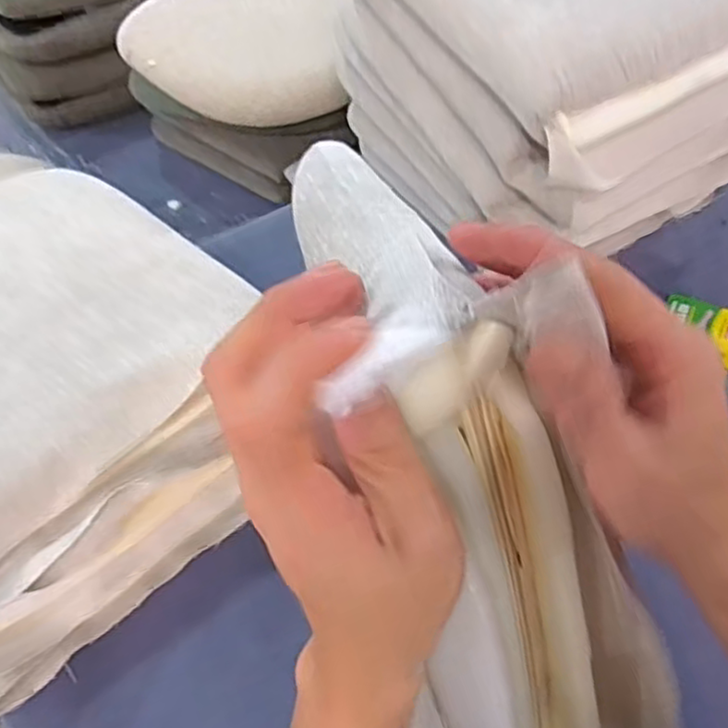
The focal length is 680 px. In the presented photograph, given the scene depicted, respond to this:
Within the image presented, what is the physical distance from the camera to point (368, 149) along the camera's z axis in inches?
43.86

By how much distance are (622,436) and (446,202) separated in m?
0.741

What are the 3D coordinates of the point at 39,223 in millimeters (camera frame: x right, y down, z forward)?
(-343, -146, 843)

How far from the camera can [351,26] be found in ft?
2.936

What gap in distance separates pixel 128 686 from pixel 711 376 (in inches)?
24.16

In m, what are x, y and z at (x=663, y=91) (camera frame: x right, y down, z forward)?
(0.318, -0.284, 0.713)

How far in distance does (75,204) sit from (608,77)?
595 millimetres

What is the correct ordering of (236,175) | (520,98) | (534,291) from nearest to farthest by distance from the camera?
(534,291) → (520,98) → (236,175)

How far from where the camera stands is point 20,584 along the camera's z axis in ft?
2.072

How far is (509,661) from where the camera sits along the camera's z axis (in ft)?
1.005

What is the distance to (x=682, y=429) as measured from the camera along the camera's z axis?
220mm

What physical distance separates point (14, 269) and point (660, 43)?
0.701m

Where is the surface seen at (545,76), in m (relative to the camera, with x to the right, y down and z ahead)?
(0.172, -0.262, 0.647)

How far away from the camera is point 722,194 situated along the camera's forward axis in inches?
41.69

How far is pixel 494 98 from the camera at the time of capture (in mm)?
688

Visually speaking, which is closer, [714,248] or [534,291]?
[534,291]

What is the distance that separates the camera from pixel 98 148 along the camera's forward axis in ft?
4.957

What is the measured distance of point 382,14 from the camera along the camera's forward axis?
32.80 inches

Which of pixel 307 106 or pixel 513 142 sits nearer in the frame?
pixel 513 142

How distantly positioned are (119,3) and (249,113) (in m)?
0.439

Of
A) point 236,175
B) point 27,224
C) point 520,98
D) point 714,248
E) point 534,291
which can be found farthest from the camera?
point 236,175

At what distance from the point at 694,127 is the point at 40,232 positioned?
736 mm

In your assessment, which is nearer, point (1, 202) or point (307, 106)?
point (1, 202)
